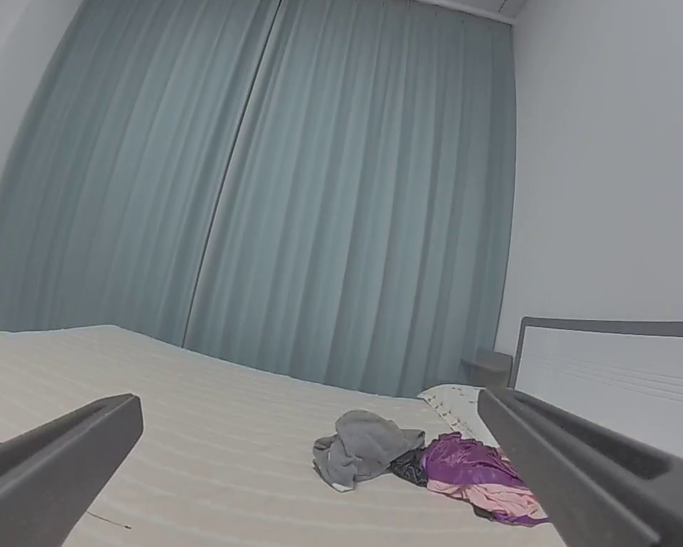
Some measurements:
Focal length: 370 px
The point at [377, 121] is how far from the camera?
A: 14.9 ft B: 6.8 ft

B

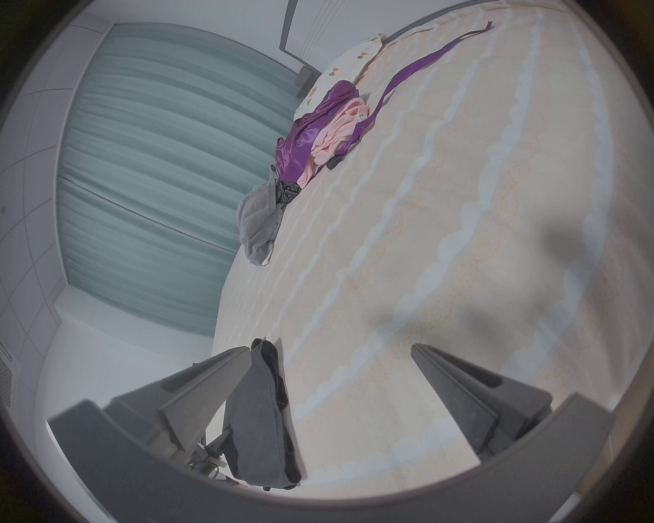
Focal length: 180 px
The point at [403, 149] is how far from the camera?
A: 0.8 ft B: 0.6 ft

B

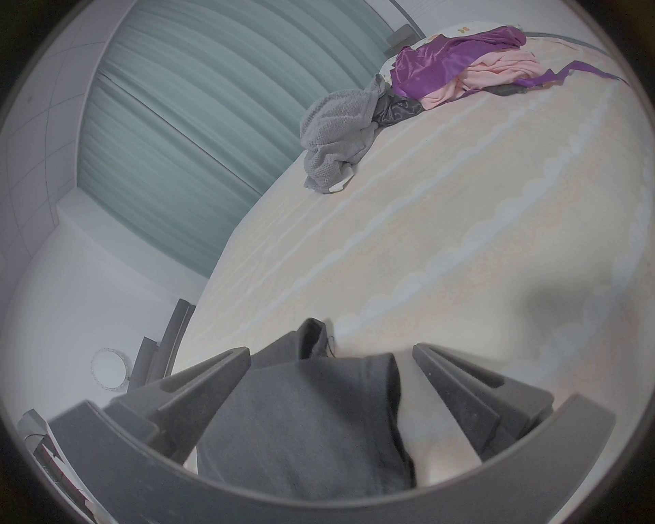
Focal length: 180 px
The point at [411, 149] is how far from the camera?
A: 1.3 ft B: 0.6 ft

B

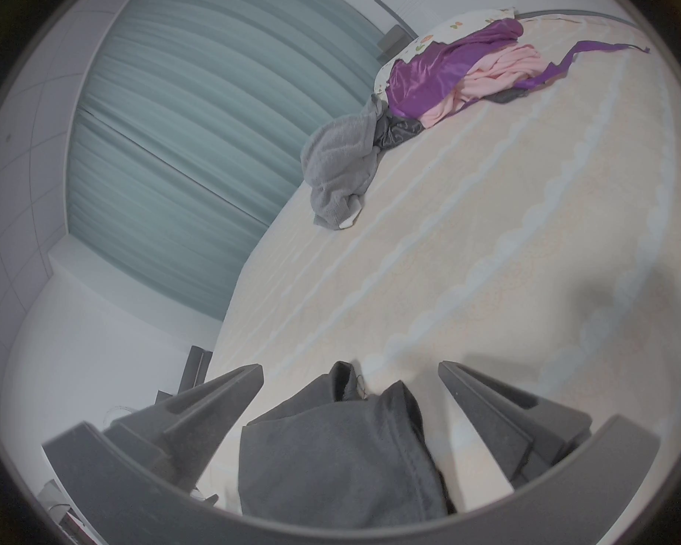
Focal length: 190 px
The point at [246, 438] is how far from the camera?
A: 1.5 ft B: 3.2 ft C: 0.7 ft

C

